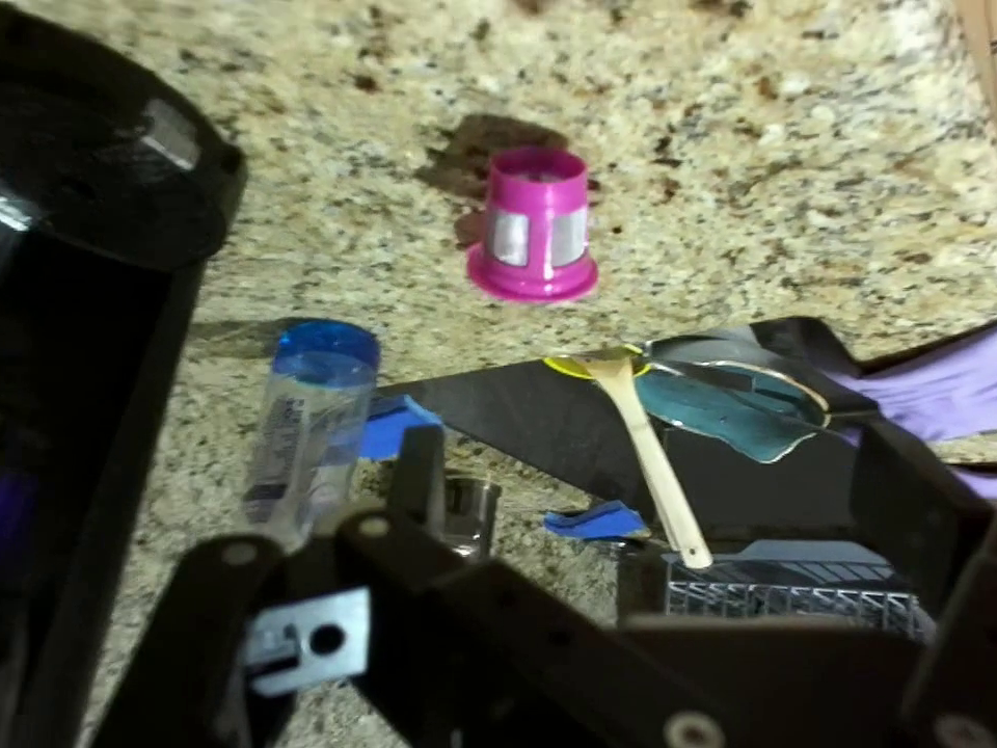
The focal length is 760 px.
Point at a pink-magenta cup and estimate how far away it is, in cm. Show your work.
Location: (529, 266)
Edges: (532, 148), (532, 302)
Span in the image = 302 − 148 = 154 px
True span ≈ 6.2 cm
Depth = focal length × true span / span in the image = 760 × 6.2 / 154 = 30.6 cm
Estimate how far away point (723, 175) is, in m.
0.289
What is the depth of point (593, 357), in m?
0.663
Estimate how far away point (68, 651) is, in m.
0.308
